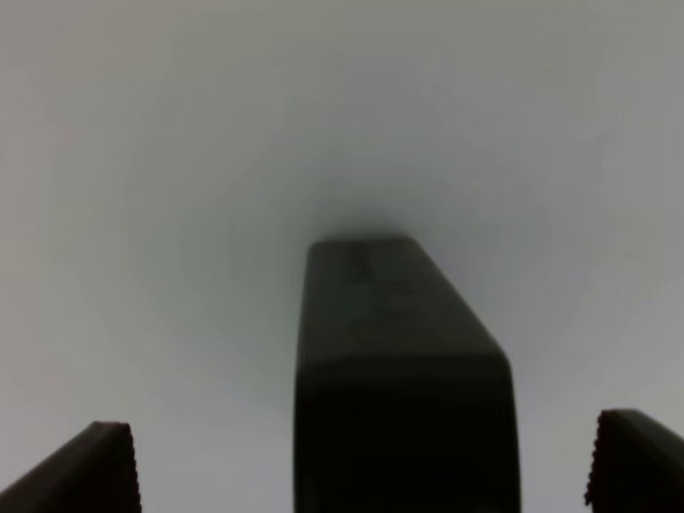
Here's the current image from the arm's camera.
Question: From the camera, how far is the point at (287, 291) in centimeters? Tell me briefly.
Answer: In this image, the depth of the point at (287, 291) is roughly 16.7 centimeters.

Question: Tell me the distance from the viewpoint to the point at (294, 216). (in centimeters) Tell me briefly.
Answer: From the viewpoint of this photo, the point at (294, 216) is 16.3 centimeters away.

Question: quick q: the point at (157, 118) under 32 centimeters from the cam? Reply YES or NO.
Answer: YES

